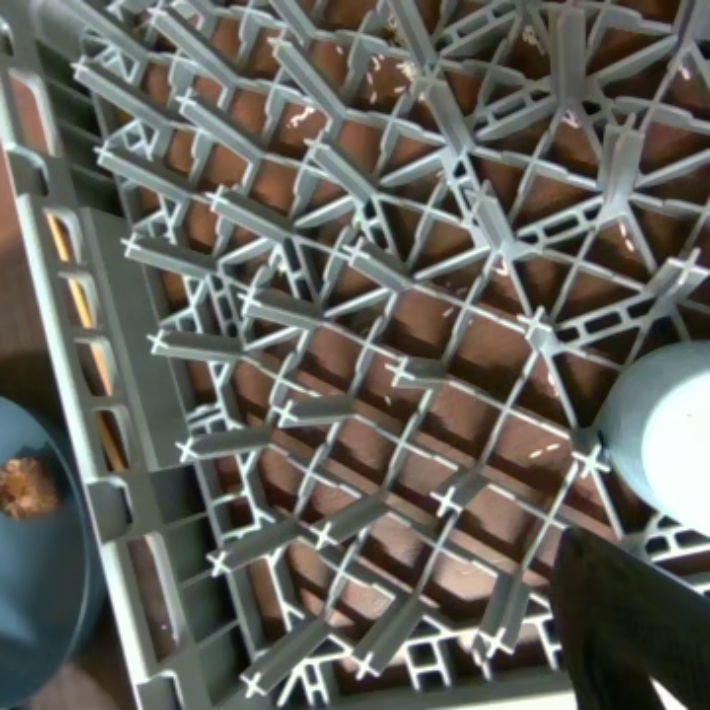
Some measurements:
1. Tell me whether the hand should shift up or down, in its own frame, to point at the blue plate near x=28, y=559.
In the gripper's frame, the vertical direction toward the blue plate near x=28, y=559 is down.
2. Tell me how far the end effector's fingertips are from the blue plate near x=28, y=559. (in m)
The gap between the jaw tips and the blue plate near x=28, y=559 is about 0.409 meters.
